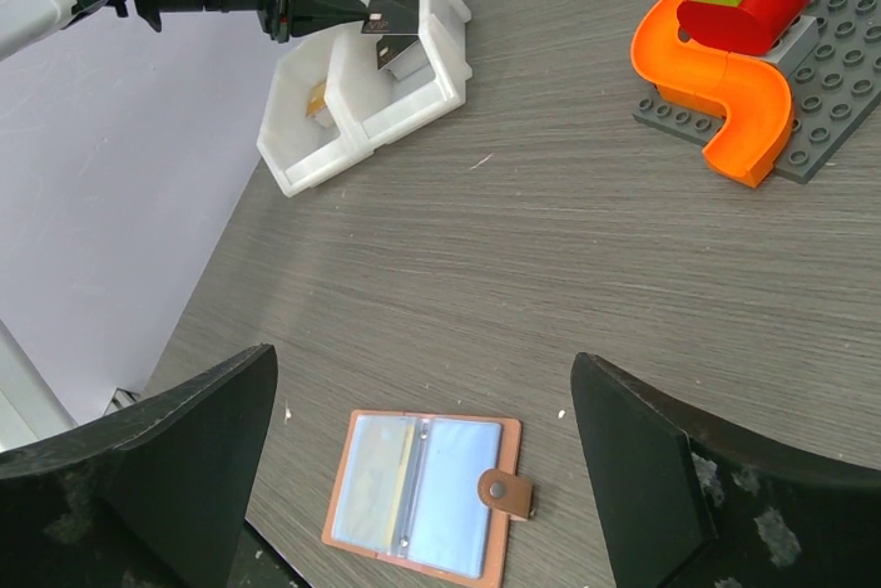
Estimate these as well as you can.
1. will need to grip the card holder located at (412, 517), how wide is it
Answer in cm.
10.2cm
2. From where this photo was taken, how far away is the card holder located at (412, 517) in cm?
36.9cm
